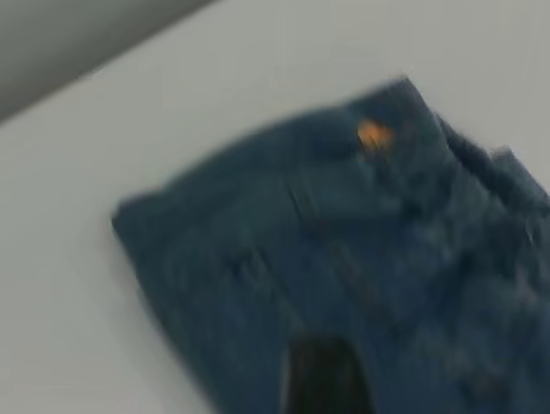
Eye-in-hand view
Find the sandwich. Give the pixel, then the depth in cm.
Not found
